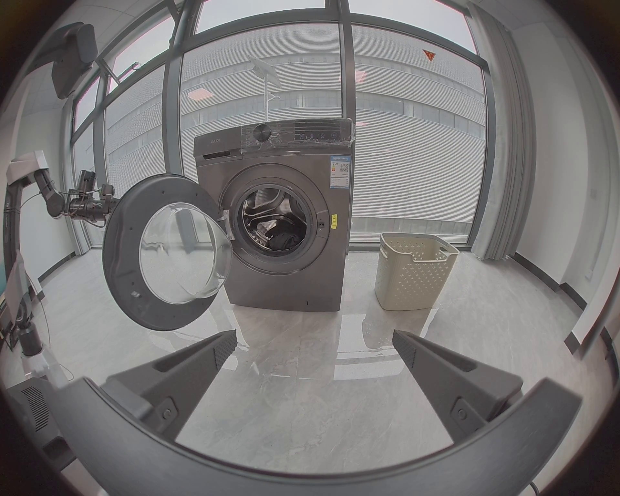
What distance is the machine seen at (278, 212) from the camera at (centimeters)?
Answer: Roughly 64.7 centimeters.
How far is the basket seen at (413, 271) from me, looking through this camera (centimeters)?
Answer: Roughly 67.2 centimeters.
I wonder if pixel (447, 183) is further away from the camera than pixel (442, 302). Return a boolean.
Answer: True
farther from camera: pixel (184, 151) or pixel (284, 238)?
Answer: Pixel (184, 151).
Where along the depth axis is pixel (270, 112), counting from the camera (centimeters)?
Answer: Roughly 102.9 centimeters.
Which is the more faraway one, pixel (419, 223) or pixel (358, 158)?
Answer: Pixel (419, 223).
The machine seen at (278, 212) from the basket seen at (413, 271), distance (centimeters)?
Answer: Roughly 63.1 centimeters.
